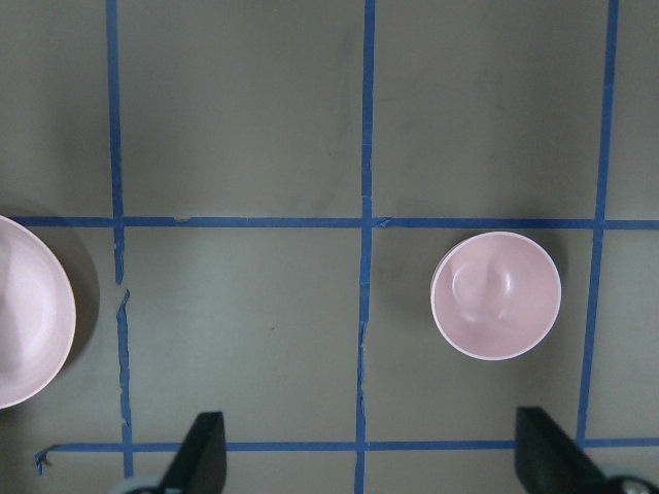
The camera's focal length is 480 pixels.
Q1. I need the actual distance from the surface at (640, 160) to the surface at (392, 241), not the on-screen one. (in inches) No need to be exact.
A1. 10 inches

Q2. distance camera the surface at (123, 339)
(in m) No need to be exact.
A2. 0.48 metres

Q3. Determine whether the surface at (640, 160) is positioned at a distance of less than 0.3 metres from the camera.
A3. no

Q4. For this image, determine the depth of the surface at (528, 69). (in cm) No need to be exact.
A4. 46 centimetres

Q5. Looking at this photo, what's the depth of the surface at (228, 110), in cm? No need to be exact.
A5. 46 centimetres

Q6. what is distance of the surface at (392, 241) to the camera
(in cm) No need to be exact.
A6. 48 centimetres

